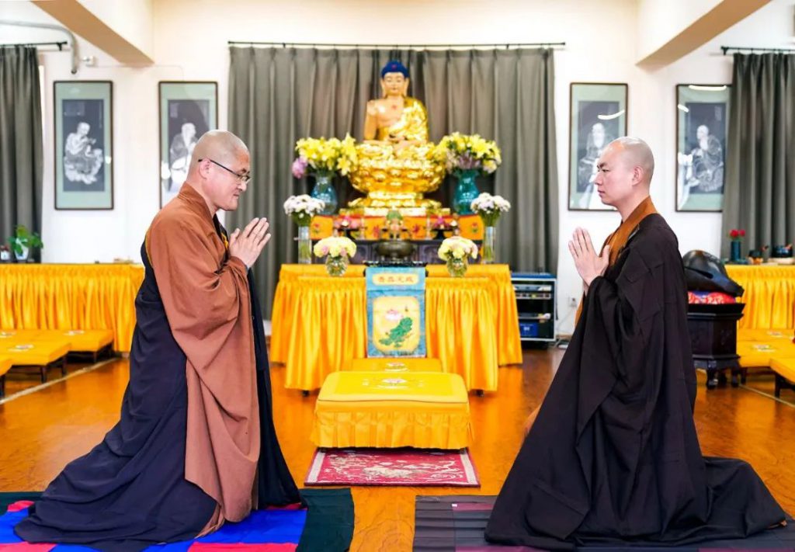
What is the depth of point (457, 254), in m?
5.18
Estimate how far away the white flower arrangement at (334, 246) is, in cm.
515.6
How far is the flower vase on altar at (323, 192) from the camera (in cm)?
669.9
